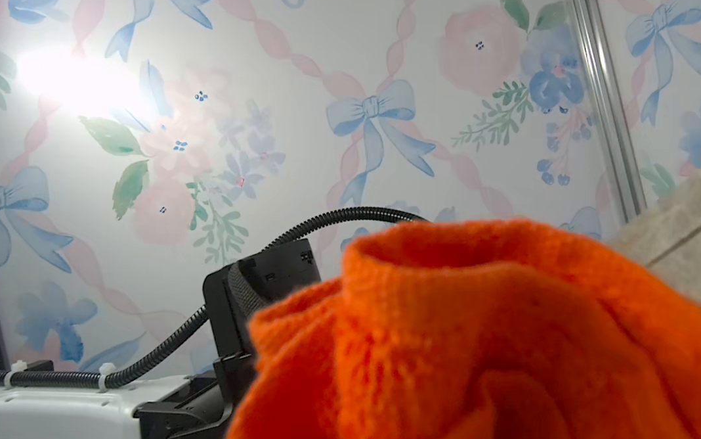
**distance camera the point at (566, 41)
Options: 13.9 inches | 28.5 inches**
28.5 inches

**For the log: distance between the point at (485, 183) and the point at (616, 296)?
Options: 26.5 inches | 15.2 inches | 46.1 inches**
26.5 inches

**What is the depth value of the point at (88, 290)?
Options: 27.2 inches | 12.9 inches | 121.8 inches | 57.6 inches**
27.2 inches

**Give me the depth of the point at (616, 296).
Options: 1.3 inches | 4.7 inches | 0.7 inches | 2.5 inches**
2.5 inches

